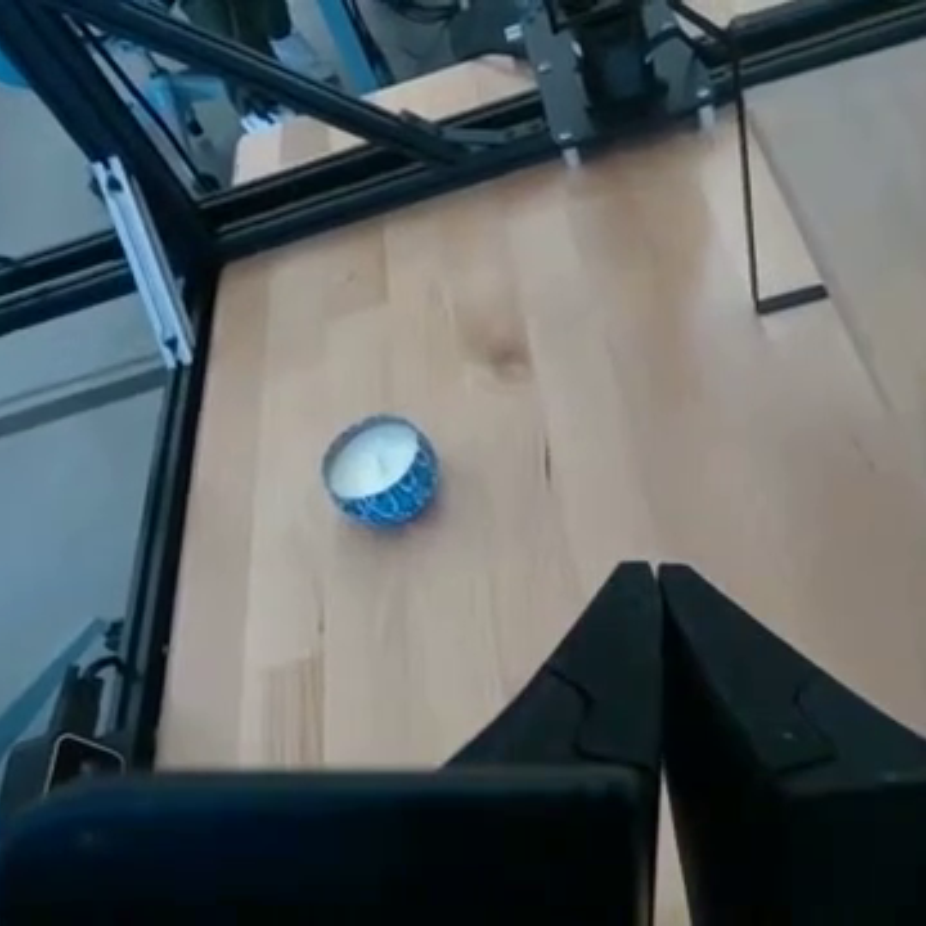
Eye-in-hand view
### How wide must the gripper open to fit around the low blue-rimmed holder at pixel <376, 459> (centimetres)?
Approximately 6.0 centimeters

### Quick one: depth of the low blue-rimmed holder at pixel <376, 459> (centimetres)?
Approximately 46.8 centimeters

